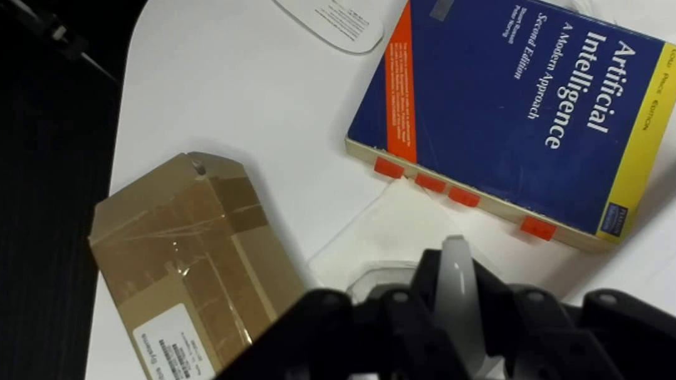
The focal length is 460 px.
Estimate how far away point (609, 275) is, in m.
0.284
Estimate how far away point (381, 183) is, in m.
0.425
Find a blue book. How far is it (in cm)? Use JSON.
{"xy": [514, 113], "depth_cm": 38.6}
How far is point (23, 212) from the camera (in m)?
1.279
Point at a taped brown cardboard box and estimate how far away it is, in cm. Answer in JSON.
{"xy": [196, 267], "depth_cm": 36.2}
